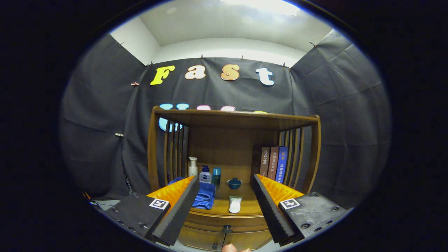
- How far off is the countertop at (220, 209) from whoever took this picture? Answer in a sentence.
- The camera depth at the countertop at (220, 209) is 12.7 in.
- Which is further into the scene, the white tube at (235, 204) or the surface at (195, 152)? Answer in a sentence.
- Measured from the camera, the farther of the white tube at (235, 204) and the surface at (195, 152) is the surface at (195, 152).
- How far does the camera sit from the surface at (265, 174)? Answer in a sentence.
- Seen from the camera, the surface at (265, 174) lies at a depth of 17.6 in.
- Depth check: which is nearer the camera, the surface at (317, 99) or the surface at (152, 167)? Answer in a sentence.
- The nearer to the camera, of the surface at (317, 99) and the surface at (152, 167), is the surface at (152, 167).
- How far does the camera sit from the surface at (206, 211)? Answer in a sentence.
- Relative to the camera, the surface at (206, 211) sits at a depth of 11.7 in.
